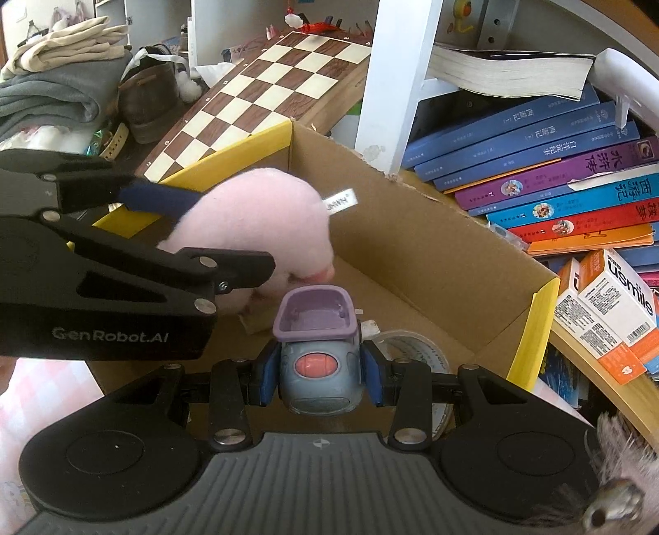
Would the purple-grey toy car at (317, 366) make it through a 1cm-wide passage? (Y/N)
N
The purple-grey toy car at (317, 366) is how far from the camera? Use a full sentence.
The purple-grey toy car at (317, 366) lies at roughly 11.1cm from the camera.
